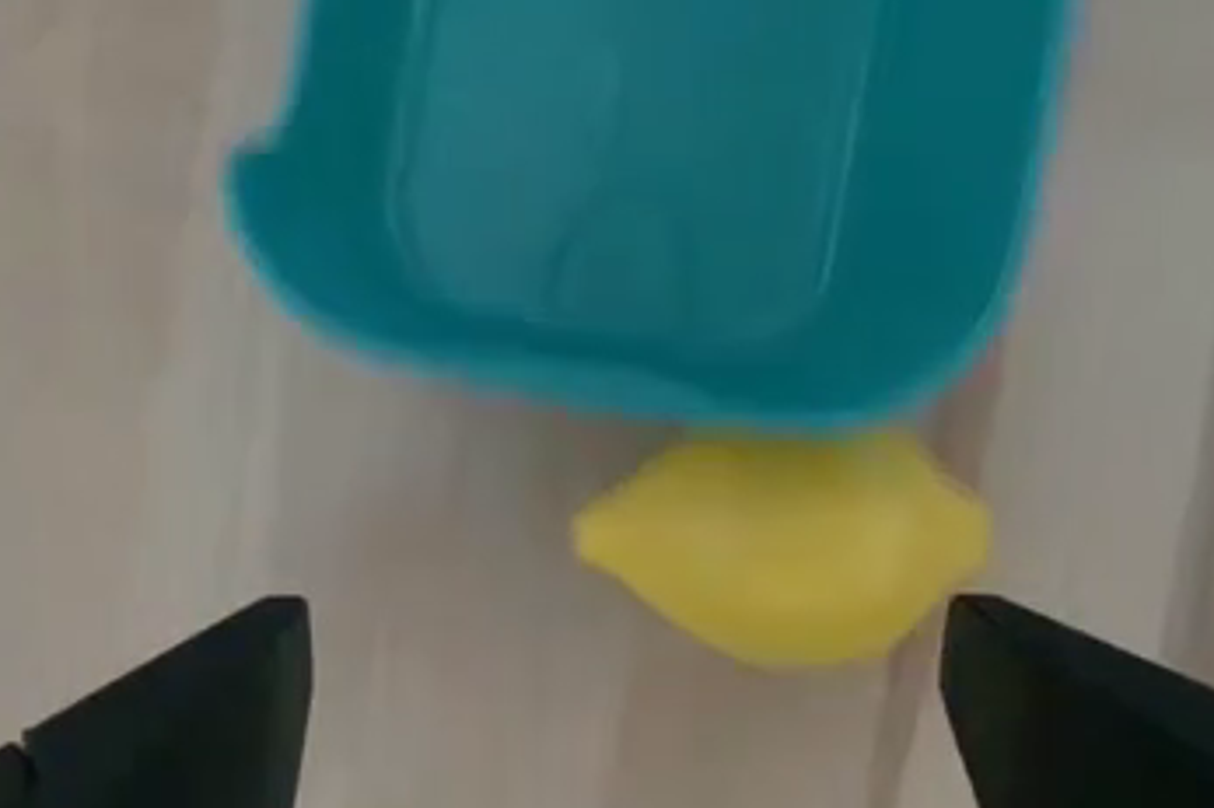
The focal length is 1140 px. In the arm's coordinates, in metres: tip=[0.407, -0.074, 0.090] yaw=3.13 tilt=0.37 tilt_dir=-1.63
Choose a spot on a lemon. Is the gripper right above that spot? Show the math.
Lemon: at (781, 547)
Going straight down, the gripper lands at: (583, 577)
Offset right in the image ≈ 0.026 m
Offset up in the image ≈ 0.007 m
Image right, in the arm's axes = (cos(yaw), sin(yaw)) = (cos(3.13), sin(3.13)) = (-1.000, 0.012)
Image up, in the arm's axes = (-sin(yaw), cos(yaw)) = (-0.012, -1.000)
Move = offset right × image right + offset up × image up = 0.026 × (-1.000, 0.012) + 0.007 × (-0.012, -1.000) = (-0.026, -0.007) m
Goal = tip + move = (0.407, -0.074) + (-0.026, -0.007) = (0.381, -0.081) m
Distance to move = √((-0.026)² + (-0.007)²) = 0.027 m
Lined up (within 0.02 m)? 0.027 ≥ 0.02, so no
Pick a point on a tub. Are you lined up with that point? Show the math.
Tub: at (669, 117)
Going straight down, the gripper lands at: (583, 577)
Offset right in the image ≈ 0.015 m
Offset up in the image ≈ 0.081 m
Image right, in the arm's axes = (cos(yaw), sin(yaw)) = (cos(3.13), sin(3.13)) = (-1.000, 0.012)
Image up, in the arm's axes = (-sin(yaw), cos(yaw)) = (-0.012, -1.000)
Move = offset right × image right + offset up × image up = 0.015 × (-1.000, 0.012) + 0.081 × (-0.012, -1.000) = (-0.016, -0.081) m
Goal = tip + move = (0.407, -0.074) + (-0.016, -0.081) = (0.391, -0.155) m
Distance to move = √((-0.016)² + (-0.081)²) = 0.083 m
Lined up (within 0.02 m)? 0.083 ≥ 0.02, so no
